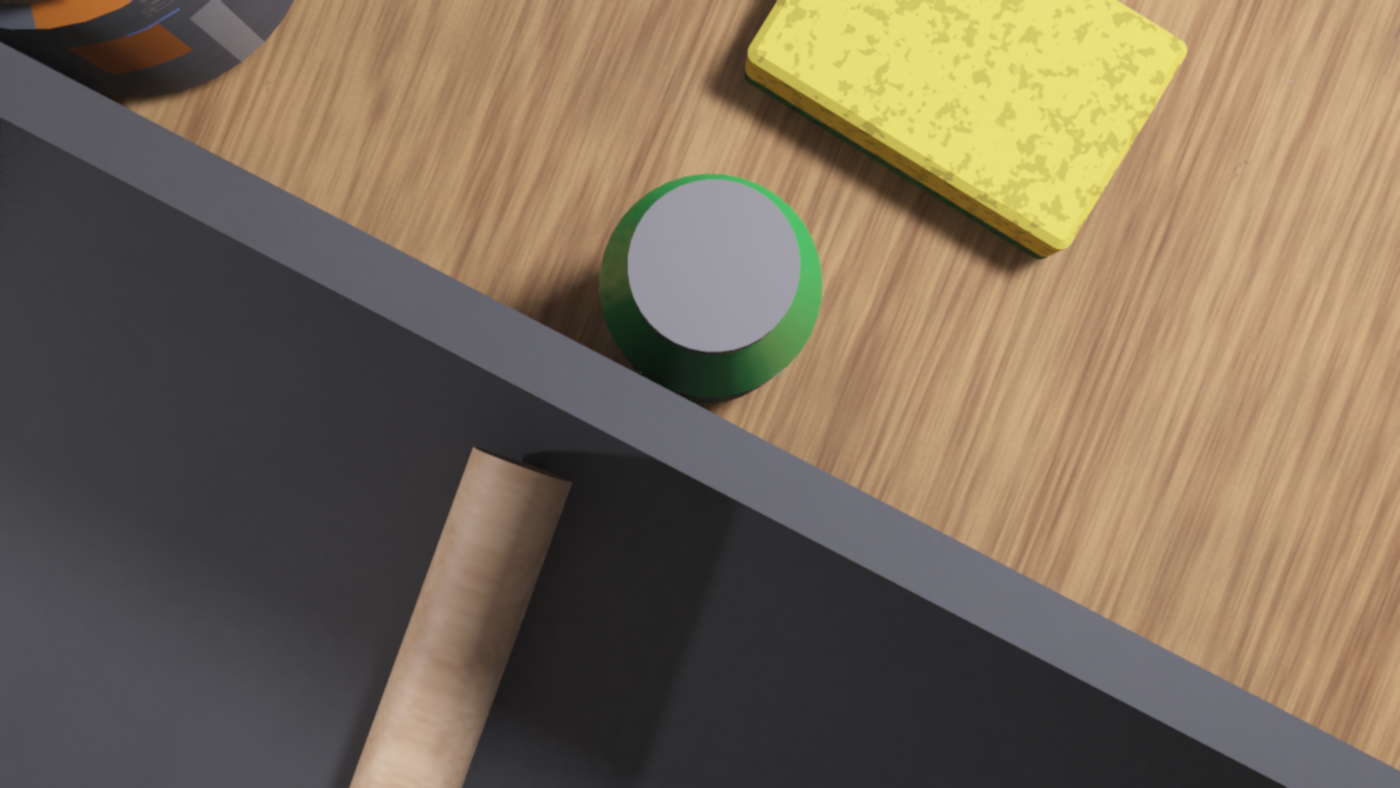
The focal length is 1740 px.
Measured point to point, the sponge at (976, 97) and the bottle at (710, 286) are 13.1 cm apart.
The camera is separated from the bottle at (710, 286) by 30.1 cm.
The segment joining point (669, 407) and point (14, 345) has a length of 23.3 cm.
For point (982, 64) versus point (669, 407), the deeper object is point (982, 64).
